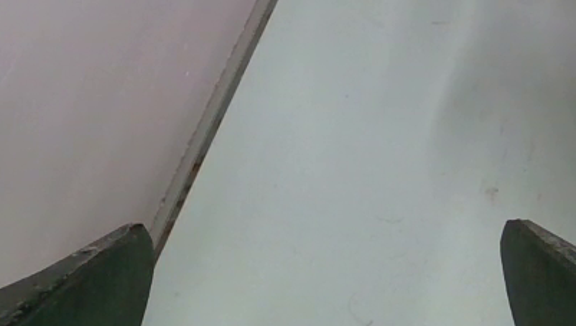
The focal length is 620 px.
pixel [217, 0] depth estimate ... 420mm.
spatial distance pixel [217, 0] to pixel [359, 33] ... 106mm.
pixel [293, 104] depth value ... 372mm.
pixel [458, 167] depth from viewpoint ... 321mm.
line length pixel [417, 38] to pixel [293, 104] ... 83mm.
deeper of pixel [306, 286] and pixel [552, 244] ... Pixel [306, 286].
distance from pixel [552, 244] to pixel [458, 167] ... 207mm.
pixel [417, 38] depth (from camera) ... 360mm.
